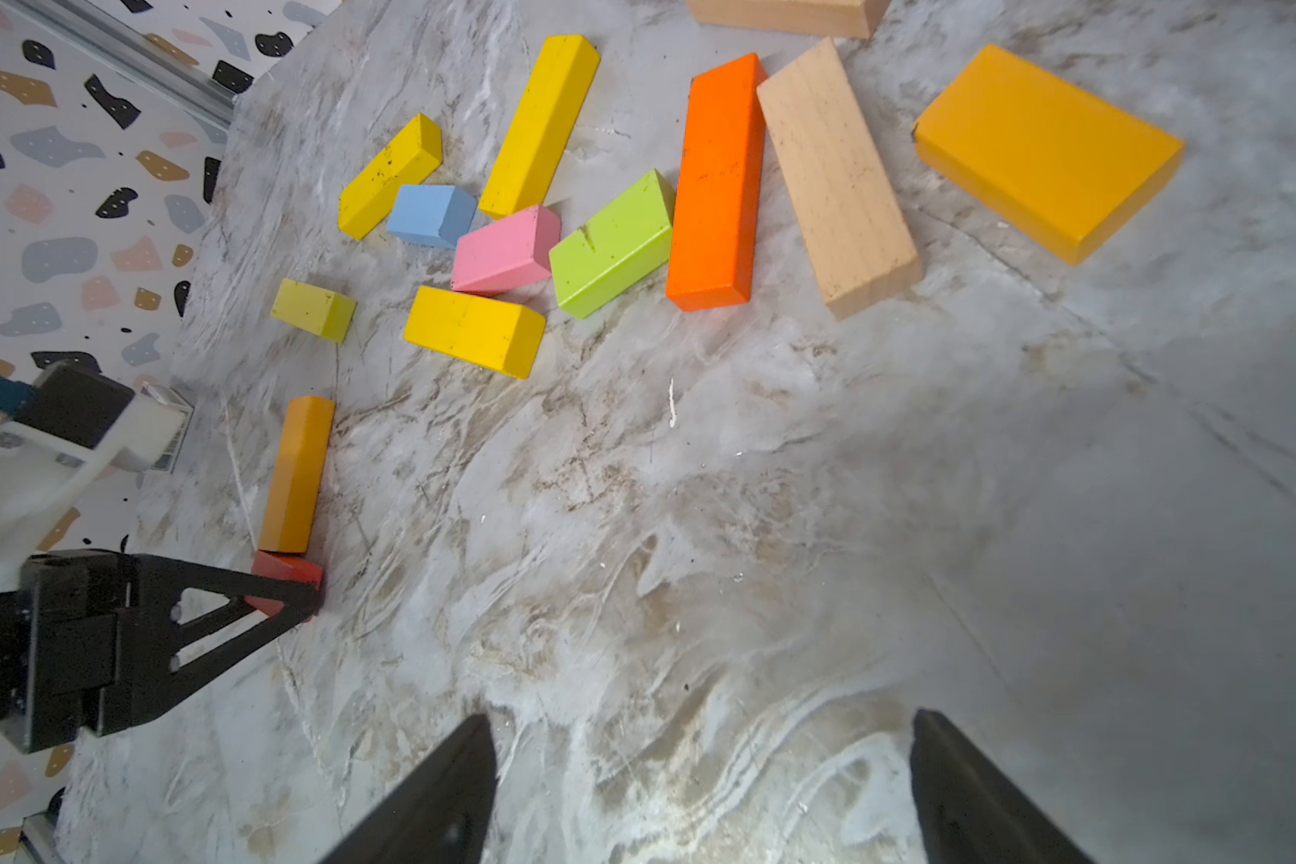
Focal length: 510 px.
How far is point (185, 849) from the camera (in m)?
0.32
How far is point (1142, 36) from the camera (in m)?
0.14
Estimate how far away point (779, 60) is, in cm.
20.2
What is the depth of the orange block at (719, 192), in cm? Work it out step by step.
True size ≈ 9.0 cm
Edge pixels: (706, 308), (734, 60)
Size in pixels = sqrt((734 - 706)^2 + (308 - 60)^2) = 250 px
Depth = focal length * true size / size in pixels = 510 * 9.0 / 250 = 18.4 cm
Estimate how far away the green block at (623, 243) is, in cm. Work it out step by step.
True size ≈ 6.1 cm
Edge pixels: (557, 296), (673, 204)
Size in pixels = sqrt((673 - 557)^2 + (296 - 204)^2) = 148 px
Depth = focal length * true size / size in pixels = 510 * 6.1 / 148 = 21.0 cm
